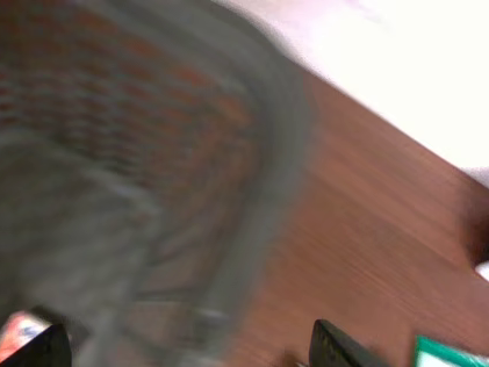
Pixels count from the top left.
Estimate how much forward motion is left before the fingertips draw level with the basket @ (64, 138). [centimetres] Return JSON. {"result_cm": 33.2}
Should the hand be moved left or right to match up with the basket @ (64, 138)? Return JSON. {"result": "left"}
